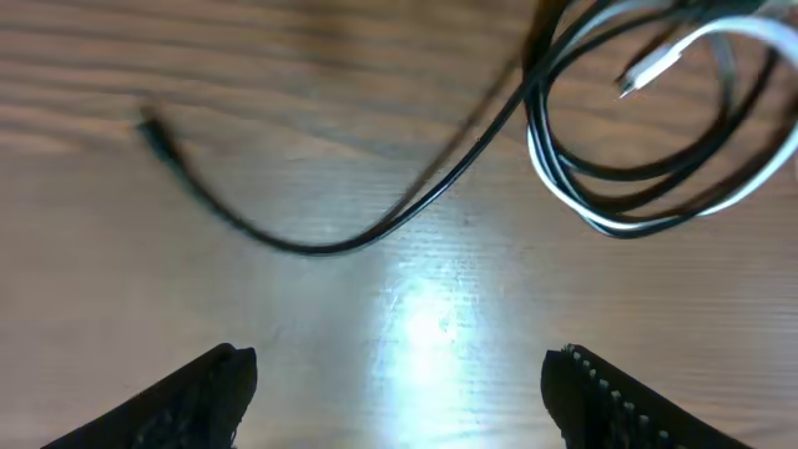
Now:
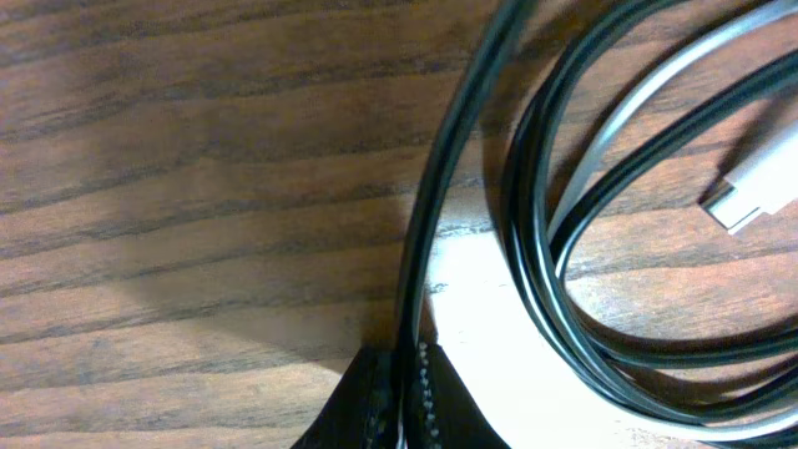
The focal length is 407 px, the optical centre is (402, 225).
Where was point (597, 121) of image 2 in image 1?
[573, 28]
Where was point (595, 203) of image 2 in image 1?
[563, 67]
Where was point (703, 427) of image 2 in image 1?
[589, 219]
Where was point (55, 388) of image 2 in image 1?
[276, 94]
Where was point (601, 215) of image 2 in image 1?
[565, 76]
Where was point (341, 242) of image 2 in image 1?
[448, 53]
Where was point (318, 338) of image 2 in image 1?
[418, 104]
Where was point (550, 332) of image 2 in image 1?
[529, 130]
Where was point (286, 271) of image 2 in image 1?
[418, 60]
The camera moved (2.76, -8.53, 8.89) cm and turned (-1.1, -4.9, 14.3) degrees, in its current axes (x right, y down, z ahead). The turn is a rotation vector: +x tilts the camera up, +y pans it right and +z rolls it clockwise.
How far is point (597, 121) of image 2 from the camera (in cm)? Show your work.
Match in image 1: (573, 28)
Lens distortion: small
Corrected for the turn = (573, 28) rotated by (1.1, 4.9, -14.3) degrees = (559, -31)
Parallax in y = -31 − 121 = -152 px
Pixels from centre = -31 − 225 = -256 px
Depth = (focal length × move down − pixels from centre × move ahead) / parallax = (407 × (-8.53) − (-256) × 8.89) / (-152) = (-3471.71 − (-2275.84)) / (-152) = -1195.87 / (-152) = 7.9 cm
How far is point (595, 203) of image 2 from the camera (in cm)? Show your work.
Match in image 1: (563, 67)
Lens distortion: small
Corrected for the turn = (563, 67) rotated by (1.1, 4.9, -14.3) degrees = (558, 11)
Parallax in y = 11 − 203 = -192 px
Pixels from centre = 11 − 225 = -214 px
Depth = (focal length × move down − pixels from centre × move ahead) / parallax = (407 × (-8.53) − (-214) × 8.89) / (-192) = (-3471.71 − (-1902.46)) / (-192) = -1569.25 / (-192) = 8.2 cm
